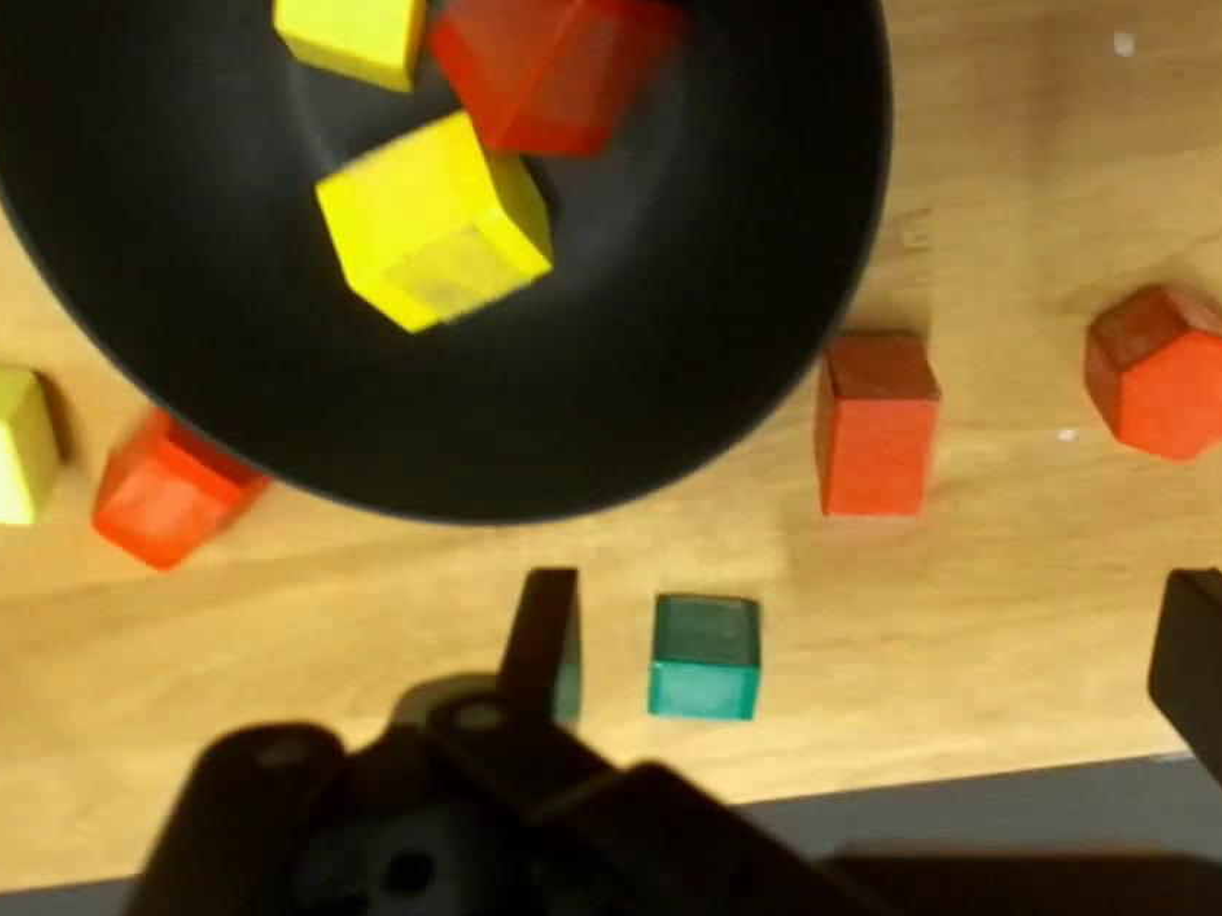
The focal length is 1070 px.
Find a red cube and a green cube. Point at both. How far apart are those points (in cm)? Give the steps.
Red cube: pixel (549, 50), depth ≈ 21.4 cm
Green cube: pixel (705, 648), depth ≈ 32.8 cm
Offset in the image plane ≈ 13.8 cm
Depth offset = 32.8 - 21.4 = 11.4 cm
Total distance = √(offset in the image plane² + depth offset²) = √(13.8² + 11.4²) = 17.9 cm
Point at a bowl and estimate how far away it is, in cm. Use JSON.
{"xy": [524, 414], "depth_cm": 26.2}
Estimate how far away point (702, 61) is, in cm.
24.6
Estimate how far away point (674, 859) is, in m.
0.085
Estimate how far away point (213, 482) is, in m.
0.286
